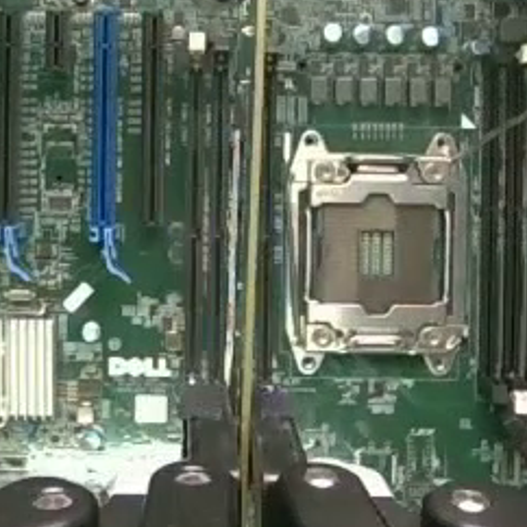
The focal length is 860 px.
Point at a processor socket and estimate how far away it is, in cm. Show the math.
Position in the image: (375, 223)
Opposite edges: (375, 352), (378, 154)
Apparent size = sqrt((378 - 375)**2 + (352 - 154)**2) = 198 px
True size ~ 8.4 cm
Distance from the camera = focal length * true size / apparent size = 860 * 8.4 / 198 = 36.5 cm
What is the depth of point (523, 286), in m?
0.363
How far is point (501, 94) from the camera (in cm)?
36.4
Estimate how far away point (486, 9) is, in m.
0.366
